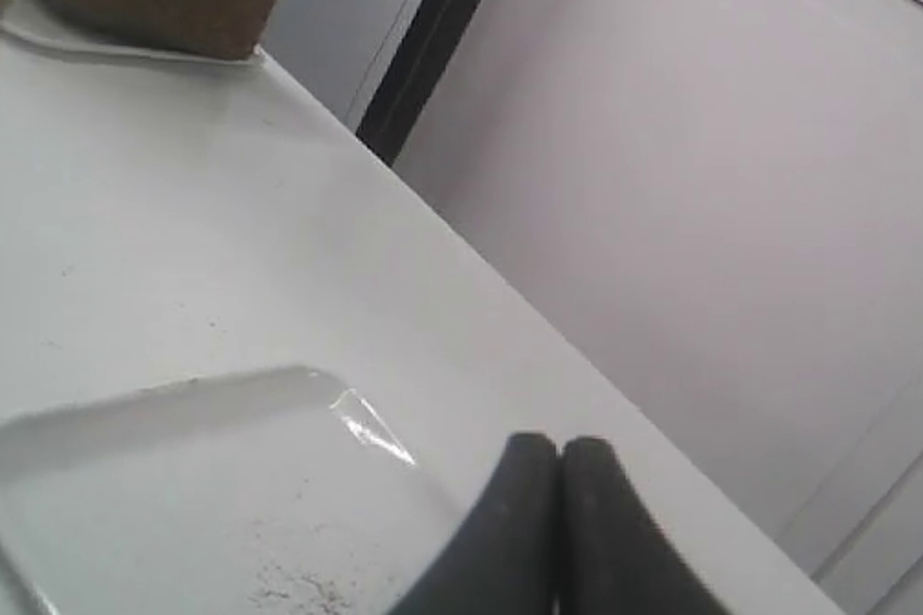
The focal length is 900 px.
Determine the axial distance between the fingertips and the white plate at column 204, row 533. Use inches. 7.9 inches
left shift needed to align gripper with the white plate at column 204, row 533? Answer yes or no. Yes
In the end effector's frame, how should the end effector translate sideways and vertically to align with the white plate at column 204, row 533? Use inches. 5.4 inches left; 6.1 inches down
